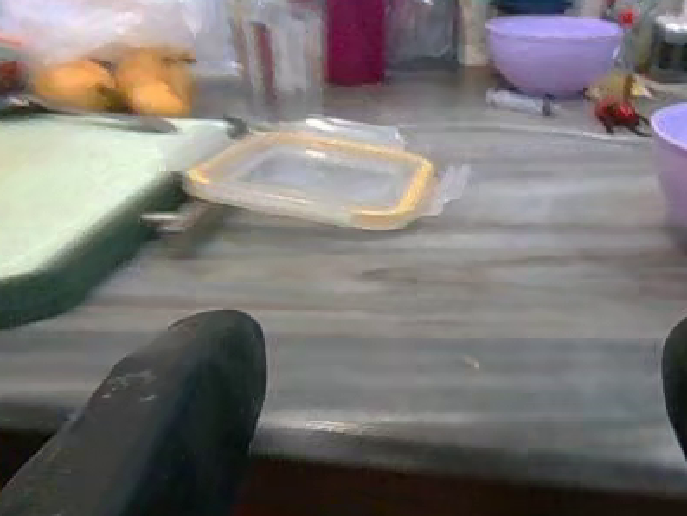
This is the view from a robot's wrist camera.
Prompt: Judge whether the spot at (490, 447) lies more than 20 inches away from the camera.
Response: No

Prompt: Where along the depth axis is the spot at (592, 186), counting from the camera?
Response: It's roughly 0.457 metres from the lens.

